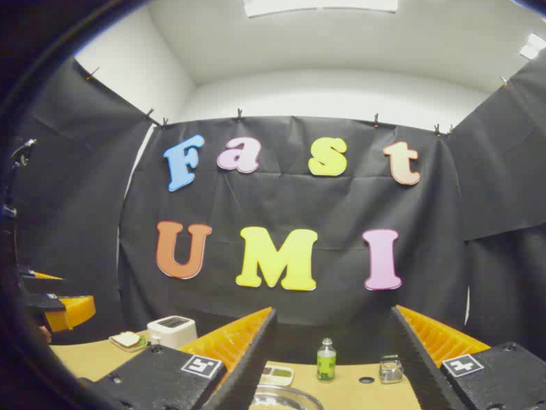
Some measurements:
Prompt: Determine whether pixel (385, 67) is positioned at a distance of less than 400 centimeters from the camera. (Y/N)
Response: Y

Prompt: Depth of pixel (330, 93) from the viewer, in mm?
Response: That's 1840 millimeters.

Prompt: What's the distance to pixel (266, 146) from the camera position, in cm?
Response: It's about 122.8 centimeters away.

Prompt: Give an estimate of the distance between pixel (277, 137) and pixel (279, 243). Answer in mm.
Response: Best guess: 686 millimeters.

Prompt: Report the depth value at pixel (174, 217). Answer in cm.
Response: It's 109.1 centimeters away.

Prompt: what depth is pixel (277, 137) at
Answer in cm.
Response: Around 124.7 centimeters.

